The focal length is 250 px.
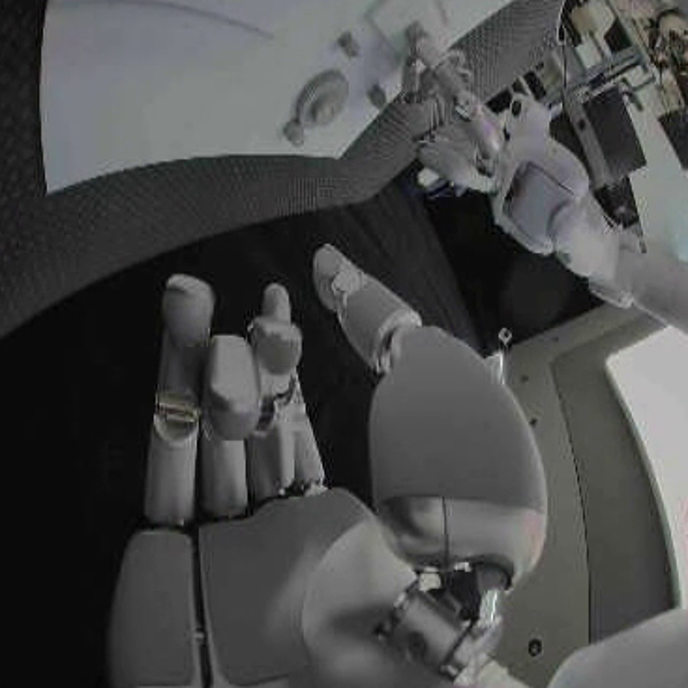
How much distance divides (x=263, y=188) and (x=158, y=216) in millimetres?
158

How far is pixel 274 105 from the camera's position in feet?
0.626

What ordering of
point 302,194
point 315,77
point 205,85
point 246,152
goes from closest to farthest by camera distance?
point 205,85 < point 315,77 < point 246,152 < point 302,194

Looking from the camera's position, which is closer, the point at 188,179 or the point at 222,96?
the point at 222,96

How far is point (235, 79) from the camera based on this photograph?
0.449 feet

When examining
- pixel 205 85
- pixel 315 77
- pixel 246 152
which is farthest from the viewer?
pixel 246 152

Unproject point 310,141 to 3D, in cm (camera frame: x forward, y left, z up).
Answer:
(28.8, 4.1, 21.4)

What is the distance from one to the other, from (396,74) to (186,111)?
0.840ft

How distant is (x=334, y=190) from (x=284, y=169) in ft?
0.774

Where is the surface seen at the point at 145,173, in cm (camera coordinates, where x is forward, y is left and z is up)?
(14.8, 16.2, 11.4)

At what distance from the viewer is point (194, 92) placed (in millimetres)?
122

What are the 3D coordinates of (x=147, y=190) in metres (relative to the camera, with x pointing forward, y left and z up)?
(0.164, 0.173, 0.111)

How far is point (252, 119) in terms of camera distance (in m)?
0.187

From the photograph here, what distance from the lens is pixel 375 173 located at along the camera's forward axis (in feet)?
1.965

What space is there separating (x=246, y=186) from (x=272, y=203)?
0.103 metres

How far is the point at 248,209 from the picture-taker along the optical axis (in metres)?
0.342

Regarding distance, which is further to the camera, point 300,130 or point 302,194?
point 302,194

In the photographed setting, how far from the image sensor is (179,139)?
0.483 ft

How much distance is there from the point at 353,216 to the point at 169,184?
1.209 meters

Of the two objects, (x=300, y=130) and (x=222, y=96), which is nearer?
(x=222, y=96)

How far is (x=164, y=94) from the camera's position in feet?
0.346

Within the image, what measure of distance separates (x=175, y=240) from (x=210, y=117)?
15.9cm

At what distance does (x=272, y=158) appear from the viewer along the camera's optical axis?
0.892 feet
